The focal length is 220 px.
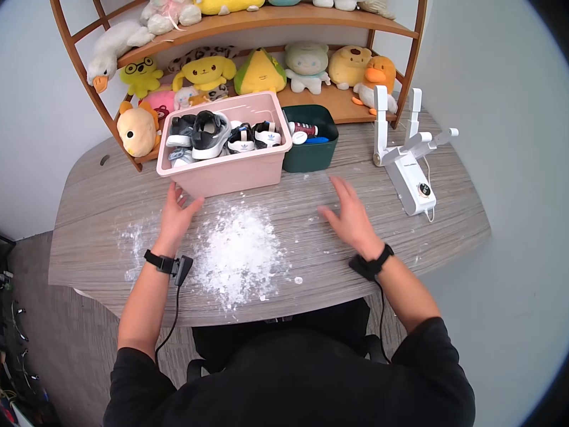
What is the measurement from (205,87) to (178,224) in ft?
1.73

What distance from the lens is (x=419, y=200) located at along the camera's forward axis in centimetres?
54.4

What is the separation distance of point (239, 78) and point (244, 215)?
1.680 feet

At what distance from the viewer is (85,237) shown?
550mm

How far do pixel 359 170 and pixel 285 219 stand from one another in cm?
28.9

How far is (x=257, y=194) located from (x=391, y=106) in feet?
1.94

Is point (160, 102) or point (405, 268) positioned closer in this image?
point (405, 268)

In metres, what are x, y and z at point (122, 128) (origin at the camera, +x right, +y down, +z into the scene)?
(-0.488, -0.260, 0.491)

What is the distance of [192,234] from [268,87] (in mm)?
571

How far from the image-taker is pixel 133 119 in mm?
501

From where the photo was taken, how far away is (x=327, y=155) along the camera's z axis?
59.2cm

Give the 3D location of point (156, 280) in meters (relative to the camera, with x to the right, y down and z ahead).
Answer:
(-0.258, 0.139, 0.374)

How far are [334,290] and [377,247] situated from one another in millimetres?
171

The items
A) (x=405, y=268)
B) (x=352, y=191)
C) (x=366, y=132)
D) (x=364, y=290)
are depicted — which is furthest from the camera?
(x=366, y=132)

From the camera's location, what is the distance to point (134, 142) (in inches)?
20.62

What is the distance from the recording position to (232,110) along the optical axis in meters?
0.57

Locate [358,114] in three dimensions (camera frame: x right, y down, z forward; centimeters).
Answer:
(27.9, -36.0, 71.1)

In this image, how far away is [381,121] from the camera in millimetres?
576

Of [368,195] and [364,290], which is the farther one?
[368,195]

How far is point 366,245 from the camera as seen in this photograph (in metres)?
0.42

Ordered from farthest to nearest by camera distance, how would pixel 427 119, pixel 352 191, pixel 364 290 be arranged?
pixel 427 119 > pixel 364 290 > pixel 352 191

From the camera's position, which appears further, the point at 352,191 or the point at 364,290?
the point at 364,290

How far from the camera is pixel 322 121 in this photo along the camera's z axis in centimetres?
63.1
